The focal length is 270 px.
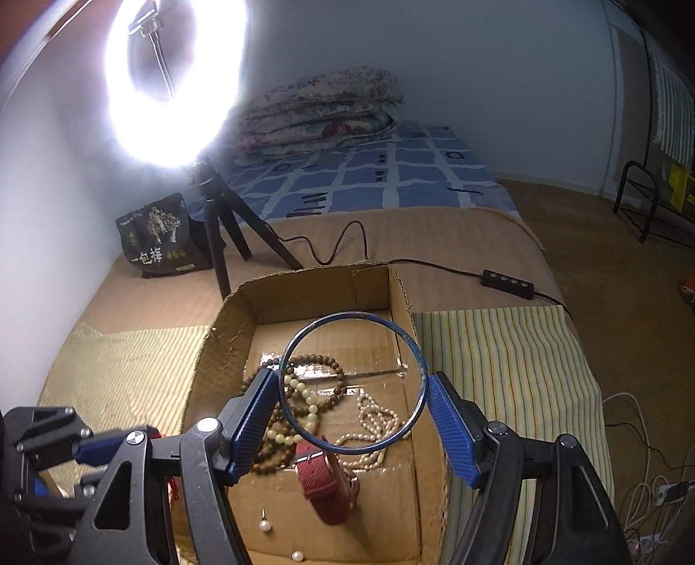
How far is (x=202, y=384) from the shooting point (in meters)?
0.194

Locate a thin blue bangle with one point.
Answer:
[353, 315]

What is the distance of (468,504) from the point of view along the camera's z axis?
0.143m

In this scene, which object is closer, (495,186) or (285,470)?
(285,470)

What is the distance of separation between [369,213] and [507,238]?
23.9cm

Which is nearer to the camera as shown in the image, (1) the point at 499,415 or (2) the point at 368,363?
(1) the point at 499,415

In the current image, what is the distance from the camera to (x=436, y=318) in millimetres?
270

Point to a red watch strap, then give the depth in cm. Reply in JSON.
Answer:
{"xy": [326, 478], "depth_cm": 12.6}

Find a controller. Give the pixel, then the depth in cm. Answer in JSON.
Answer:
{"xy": [508, 278], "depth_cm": 28.4}

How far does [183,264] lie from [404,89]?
1.332 metres

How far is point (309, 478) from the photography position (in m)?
0.126

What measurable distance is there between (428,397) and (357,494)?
0.372ft

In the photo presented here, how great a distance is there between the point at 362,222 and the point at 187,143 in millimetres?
301

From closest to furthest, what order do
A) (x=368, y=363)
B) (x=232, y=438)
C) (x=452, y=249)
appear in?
(x=232, y=438) → (x=368, y=363) → (x=452, y=249)

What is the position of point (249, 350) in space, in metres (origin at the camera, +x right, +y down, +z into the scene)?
(-0.107, 0.052, 0.271)

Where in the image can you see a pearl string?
(378, 417)

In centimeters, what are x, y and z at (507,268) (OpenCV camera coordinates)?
(21.0, -4.4, 31.0)

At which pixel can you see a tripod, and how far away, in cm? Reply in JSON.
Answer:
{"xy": [218, 242], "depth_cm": 29.7}

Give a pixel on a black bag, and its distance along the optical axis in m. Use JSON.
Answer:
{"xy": [161, 238], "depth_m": 0.392}

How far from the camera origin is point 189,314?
1.147 feet

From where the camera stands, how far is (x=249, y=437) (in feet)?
0.248

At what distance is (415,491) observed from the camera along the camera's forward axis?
0.155 metres

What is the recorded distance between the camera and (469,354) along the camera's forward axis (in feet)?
0.759
